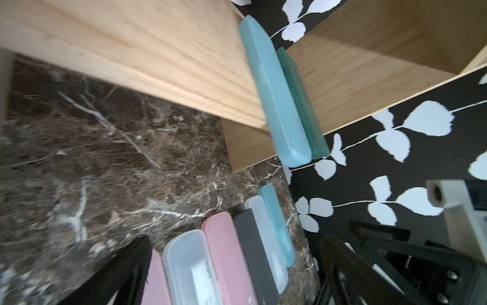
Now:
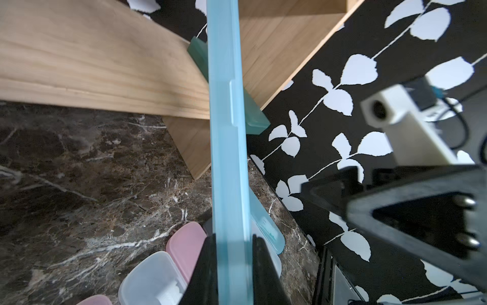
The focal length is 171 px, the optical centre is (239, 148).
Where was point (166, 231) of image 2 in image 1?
[203, 212]
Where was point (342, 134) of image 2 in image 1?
[385, 177]
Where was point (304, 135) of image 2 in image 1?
[343, 163]
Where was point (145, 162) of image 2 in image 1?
[198, 143]
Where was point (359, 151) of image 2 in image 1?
[398, 201]
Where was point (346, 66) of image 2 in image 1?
[416, 110]
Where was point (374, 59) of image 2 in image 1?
[453, 113]
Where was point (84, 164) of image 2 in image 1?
[155, 132]
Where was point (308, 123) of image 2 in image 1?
[351, 153]
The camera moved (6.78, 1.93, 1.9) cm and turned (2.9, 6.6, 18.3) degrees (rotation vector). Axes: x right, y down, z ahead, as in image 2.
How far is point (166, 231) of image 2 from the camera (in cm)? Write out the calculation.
Same point in image 1: (203, 212)
Lens distortion: small, but non-square pixels can throw off triangulation
Estimated depth ≈ 31.4 cm
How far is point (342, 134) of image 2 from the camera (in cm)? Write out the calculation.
Same point in image 1: (385, 177)
Lens distortion: small
Corrected for the turn = (385, 177) rotated by (-2.9, -6.6, -18.3) degrees = (357, 142)
Shift in x = 357 - 342 = 15 px
Pixels from centre = 357 - 239 = 118 px
Depth = (focal length × move right - pixels from centre × move ahead) / shift = (171 × 6.78 - 118 × 1.9) / 15 = (1159.38 - 224.2) / 15 = 935.18 / 15 = 62.3 cm
